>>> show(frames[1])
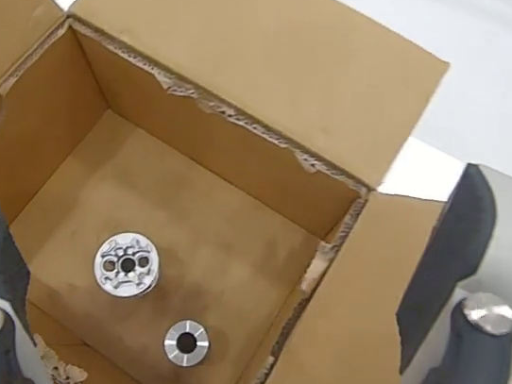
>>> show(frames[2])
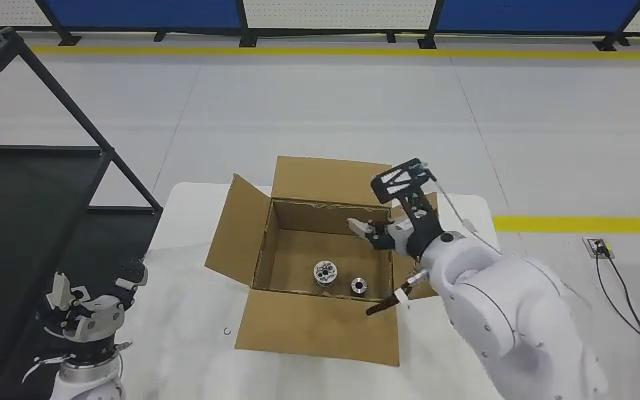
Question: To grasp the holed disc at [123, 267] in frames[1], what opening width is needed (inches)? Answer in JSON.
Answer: {"answer_in": 2.3}

